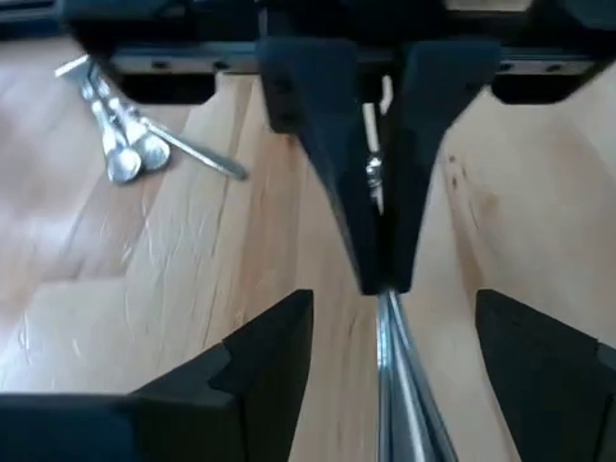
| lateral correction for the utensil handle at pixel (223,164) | left |
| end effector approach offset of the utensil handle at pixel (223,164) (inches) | 6.5 |
